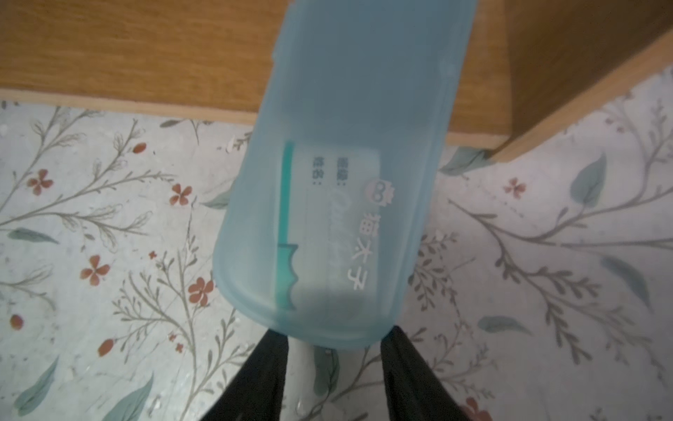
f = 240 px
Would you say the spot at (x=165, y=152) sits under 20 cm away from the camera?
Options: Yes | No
Yes
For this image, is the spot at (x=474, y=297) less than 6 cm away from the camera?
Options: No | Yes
No
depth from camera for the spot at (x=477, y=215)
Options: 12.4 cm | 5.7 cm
12.4 cm
